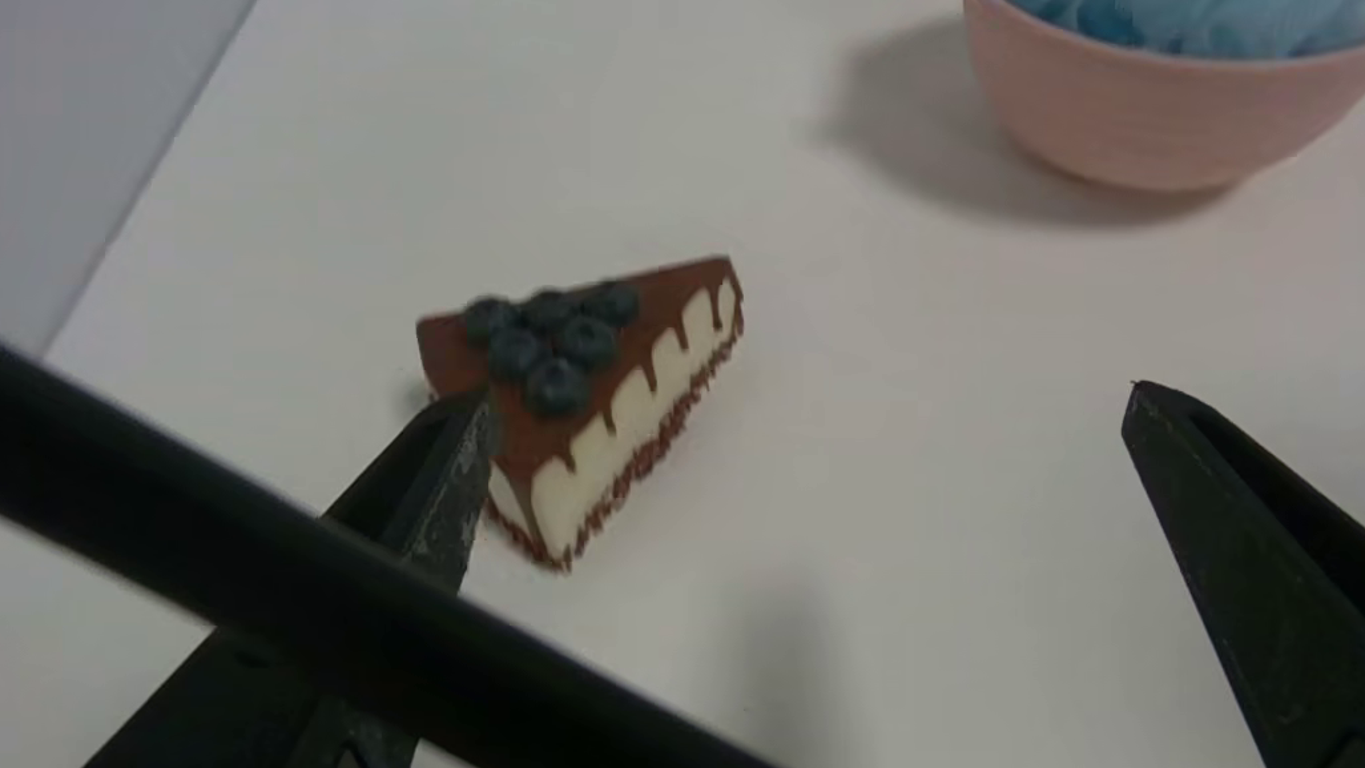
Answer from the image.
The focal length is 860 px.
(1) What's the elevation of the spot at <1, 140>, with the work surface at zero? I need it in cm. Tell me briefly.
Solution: Its height is 5.2 centimetres.
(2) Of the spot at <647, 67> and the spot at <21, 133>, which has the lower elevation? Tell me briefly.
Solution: It's the spot at <647, 67>.
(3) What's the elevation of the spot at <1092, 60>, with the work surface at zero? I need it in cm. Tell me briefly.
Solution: It's 6.9 centimetres up.
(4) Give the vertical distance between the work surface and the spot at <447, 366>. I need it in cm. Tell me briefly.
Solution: Its height is 4.3 centimetres.
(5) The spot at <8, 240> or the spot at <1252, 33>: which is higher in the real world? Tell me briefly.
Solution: It's the spot at <1252, 33>.
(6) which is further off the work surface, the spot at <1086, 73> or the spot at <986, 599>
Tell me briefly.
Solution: It's the spot at <1086, 73>.
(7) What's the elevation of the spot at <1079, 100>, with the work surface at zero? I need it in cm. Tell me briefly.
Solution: It's 5.3 centimetres up.
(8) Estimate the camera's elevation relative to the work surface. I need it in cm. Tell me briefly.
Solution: It's 21.1 centimetres up.
